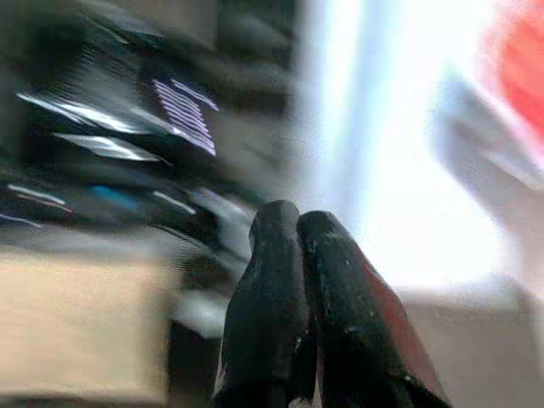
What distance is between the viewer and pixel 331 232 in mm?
76

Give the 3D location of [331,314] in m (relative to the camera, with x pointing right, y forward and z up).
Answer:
(0.011, 0.060, -0.020)

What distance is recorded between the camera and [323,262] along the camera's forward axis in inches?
2.67

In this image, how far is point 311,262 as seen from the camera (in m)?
0.070

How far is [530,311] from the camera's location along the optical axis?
365 mm

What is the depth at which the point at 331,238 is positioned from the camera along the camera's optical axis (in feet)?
0.242

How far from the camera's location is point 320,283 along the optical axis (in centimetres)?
6.5

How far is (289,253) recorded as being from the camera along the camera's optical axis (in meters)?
0.068

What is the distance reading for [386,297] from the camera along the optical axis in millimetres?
62

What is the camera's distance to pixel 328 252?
7.0 centimetres
